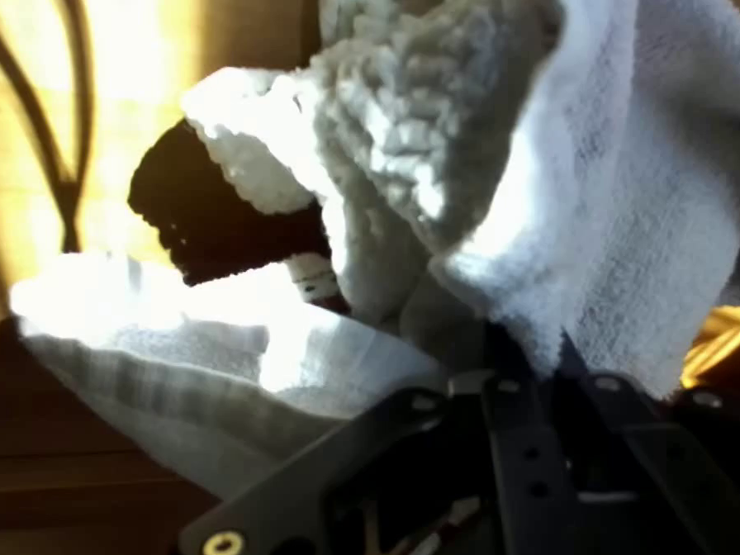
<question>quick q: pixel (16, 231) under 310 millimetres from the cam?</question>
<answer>yes</answer>
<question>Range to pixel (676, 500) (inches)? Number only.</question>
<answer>3</answer>
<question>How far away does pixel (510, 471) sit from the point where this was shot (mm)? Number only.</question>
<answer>91</answer>
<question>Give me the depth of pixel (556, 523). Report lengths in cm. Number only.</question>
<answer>8</answer>
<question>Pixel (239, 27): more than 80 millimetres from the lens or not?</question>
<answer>yes</answer>
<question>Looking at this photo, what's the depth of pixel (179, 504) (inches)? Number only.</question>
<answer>14</answer>
